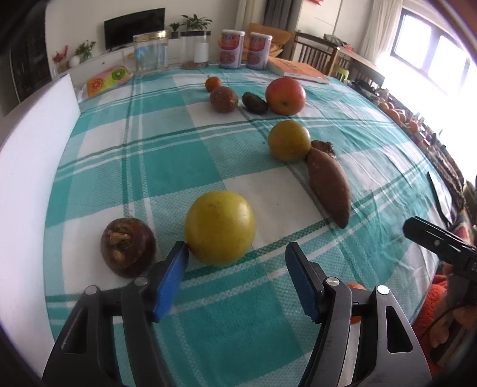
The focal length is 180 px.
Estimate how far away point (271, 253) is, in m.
0.144
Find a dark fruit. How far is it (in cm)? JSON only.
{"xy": [255, 105], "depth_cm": 26.1}
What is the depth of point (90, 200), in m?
0.148
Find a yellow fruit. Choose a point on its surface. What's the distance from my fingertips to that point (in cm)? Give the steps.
Where the fingertips would meet: pixel (235, 245), depth ≈ 13.1 cm
Yellow fruit: pixel (221, 225), depth ≈ 10.8 cm
Ahead = object depth − fingertip depth = 10.8 − 13.1 = -2.3 cm
Right of the fingertips ≈ -0.9 cm
Down from the fingertips ≈ -1.8 cm
Straight-line distance = √(ahead² + right² + down²) = √((-2.3)² + (-0.9)² + (-1.8)²) = 3.1 cm
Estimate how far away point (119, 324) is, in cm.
9.2
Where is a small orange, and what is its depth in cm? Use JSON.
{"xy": [212, 82], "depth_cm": 29.5}
